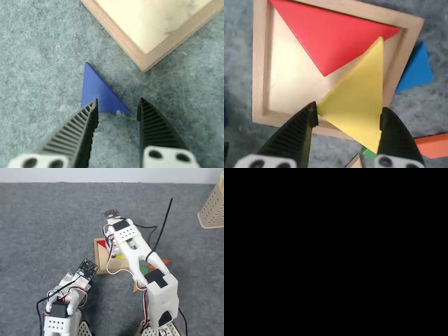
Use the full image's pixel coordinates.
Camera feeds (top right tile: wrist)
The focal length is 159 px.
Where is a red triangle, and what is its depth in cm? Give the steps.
Position in the image: (329, 38)
Endpoints: (320, 71), (335, 12)
Apparent span = √((335 − 320)² + (71 − 12)²) = 61 px
Actual span ≈ 4.7 cm
Depth = focal length × actual span / apparent span = 159 × 4.7 / 61 = 12.3 cm
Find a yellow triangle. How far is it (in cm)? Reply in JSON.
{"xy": [358, 101], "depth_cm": 12.2}
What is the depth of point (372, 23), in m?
0.118
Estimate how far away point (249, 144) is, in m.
0.183
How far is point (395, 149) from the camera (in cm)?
8.2
